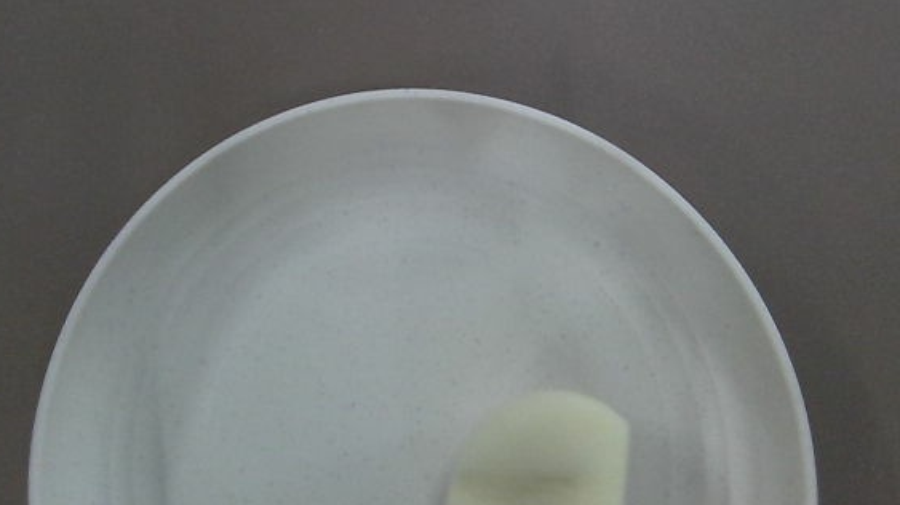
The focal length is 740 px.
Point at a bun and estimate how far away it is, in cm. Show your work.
Position in the image: (541, 485)
Edge pixels: (451, 475), (627, 475)
Apparent size = 627 − 451 = 176 px
Actual size ≈ 4.8 cm
Depth = focal length × actual size ÷ apparent size = 740 × 4.8 ÷ 176 = 20.2 cm
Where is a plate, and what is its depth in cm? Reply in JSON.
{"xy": [341, 274], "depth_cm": 21.9}
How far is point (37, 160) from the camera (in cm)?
24.2
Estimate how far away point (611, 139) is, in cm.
22.8
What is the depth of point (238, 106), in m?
0.24
